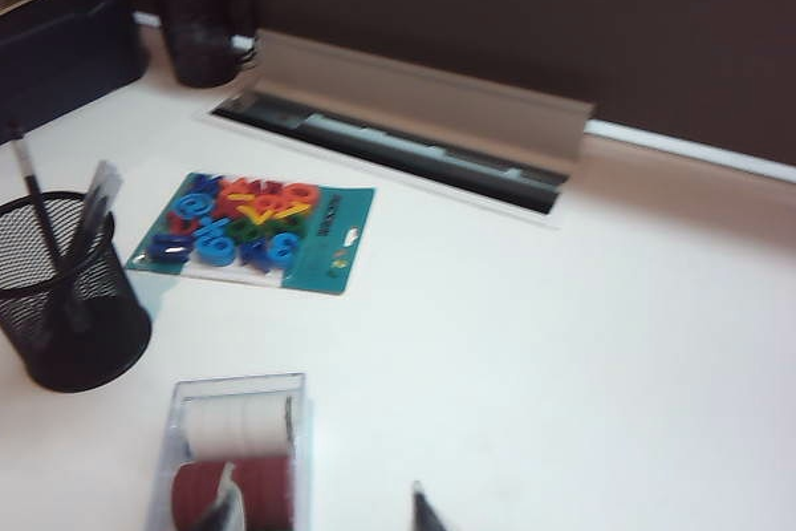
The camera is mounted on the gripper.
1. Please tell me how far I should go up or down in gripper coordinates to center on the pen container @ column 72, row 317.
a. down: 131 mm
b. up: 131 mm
a. down: 131 mm
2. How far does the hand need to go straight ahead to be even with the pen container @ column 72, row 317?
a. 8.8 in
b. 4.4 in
a. 8.8 in
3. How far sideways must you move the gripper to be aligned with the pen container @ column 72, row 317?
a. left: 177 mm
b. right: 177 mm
a. left: 177 mm
